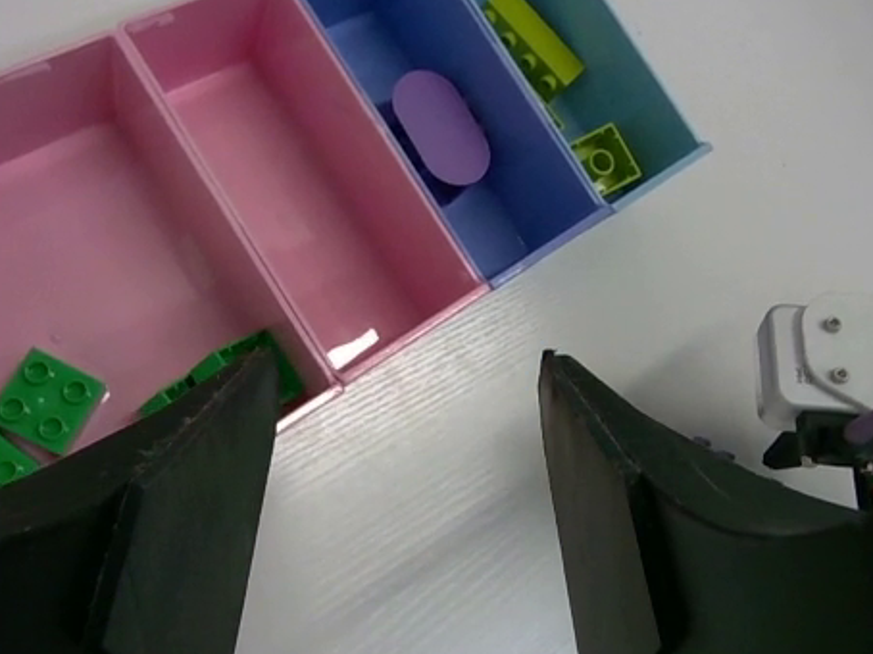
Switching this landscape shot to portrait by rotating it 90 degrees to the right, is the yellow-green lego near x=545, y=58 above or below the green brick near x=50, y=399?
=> Below
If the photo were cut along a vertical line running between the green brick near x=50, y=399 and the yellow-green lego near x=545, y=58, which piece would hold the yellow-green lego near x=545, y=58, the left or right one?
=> Right
